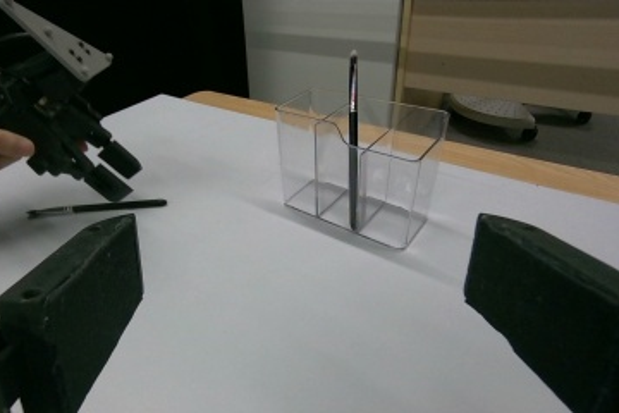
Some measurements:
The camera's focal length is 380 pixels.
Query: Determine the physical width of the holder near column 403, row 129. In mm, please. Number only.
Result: 130
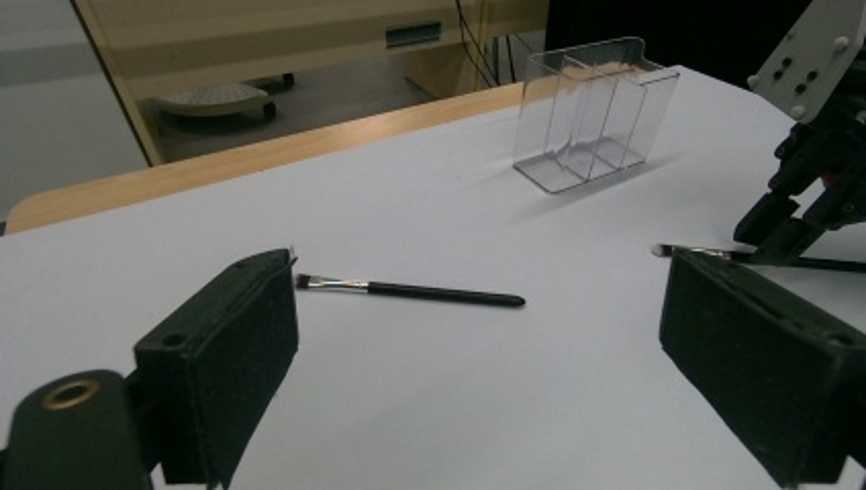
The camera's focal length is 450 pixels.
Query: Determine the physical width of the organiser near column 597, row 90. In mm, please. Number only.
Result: 135
